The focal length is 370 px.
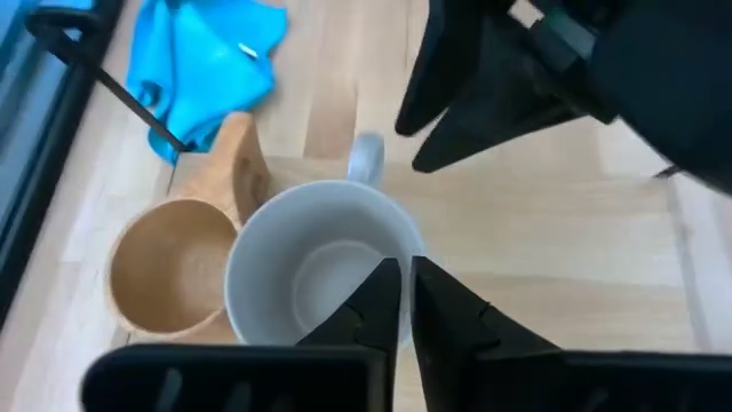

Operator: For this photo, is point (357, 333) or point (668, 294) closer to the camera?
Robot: Pretty sure it's point (357, 333).
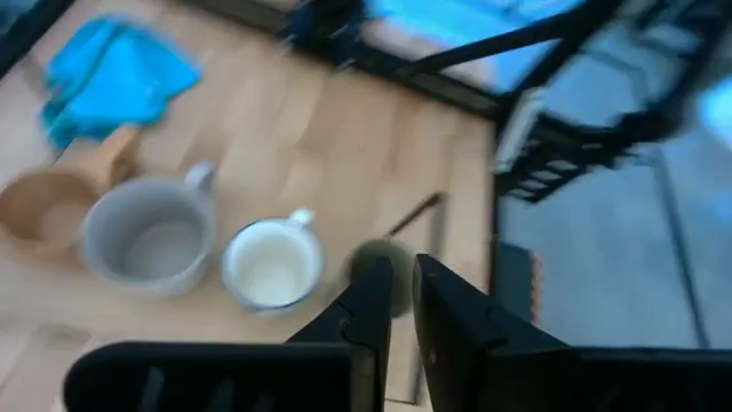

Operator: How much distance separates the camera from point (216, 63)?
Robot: 57.8 centimeters, roughly.
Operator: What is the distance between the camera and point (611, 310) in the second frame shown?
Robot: Somewhere near 164.7 centimeters.
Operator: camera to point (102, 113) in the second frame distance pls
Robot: Roughly 45.3 centimeters.
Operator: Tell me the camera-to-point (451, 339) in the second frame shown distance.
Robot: About 7.0 centimeters from the camera.
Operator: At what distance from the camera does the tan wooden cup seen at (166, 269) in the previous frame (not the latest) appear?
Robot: I'd say 25.1 centimeters.
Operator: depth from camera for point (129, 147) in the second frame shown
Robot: 38.0 centimeters from the camera.
